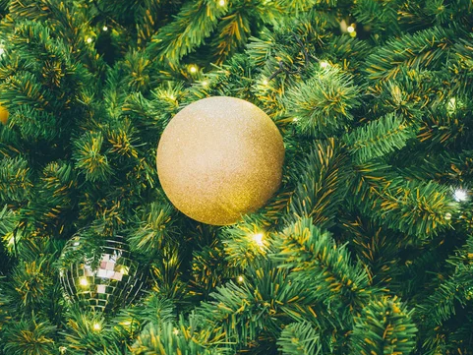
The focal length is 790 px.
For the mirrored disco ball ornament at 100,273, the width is 8.5cm.
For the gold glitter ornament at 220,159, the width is 11.7cm.
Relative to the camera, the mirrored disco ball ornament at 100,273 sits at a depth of 78.4cm.
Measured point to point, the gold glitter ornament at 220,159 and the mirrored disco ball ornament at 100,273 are 18.1cm apart.
